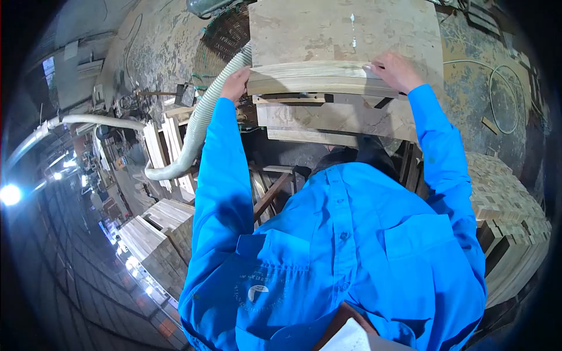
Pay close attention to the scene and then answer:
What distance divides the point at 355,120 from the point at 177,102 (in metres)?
2.249

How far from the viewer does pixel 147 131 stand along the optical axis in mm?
1602

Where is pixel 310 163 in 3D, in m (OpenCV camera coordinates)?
(0.248, -0.115, 1.578)

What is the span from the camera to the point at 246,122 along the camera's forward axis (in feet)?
3.199

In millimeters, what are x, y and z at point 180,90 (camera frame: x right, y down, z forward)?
(-1256, -1072, 1786)

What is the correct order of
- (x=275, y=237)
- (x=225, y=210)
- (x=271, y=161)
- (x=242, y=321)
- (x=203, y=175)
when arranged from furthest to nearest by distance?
(x=271, y=161) > (x=203, y=175) > (x=225, y=210) > (x=275, y=237) > (x=242, y=321)

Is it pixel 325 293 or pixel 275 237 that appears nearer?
pixel 325 293

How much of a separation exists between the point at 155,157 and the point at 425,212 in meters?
2.213

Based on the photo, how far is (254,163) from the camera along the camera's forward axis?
5.921 ft

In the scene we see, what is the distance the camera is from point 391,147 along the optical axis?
1.198 m

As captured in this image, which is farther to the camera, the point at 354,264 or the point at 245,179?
the point at 245,179

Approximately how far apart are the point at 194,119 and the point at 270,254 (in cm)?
86.9

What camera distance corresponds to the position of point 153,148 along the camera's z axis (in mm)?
1605

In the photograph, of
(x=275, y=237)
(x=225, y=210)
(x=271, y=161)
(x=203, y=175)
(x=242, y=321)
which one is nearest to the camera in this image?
(x=242, y=321)

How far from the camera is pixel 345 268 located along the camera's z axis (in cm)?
19.4

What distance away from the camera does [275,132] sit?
0.643 m

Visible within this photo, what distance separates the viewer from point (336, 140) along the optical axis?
0.567 meters

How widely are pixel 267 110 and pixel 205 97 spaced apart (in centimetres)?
42.0

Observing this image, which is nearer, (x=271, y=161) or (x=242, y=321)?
(x=242, y=321)

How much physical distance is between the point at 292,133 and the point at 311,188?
276 mm

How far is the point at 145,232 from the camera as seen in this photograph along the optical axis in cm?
82.2

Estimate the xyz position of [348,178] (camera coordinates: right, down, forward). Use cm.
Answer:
(14.8, 0.3, 38.4)

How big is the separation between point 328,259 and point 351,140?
430 mm
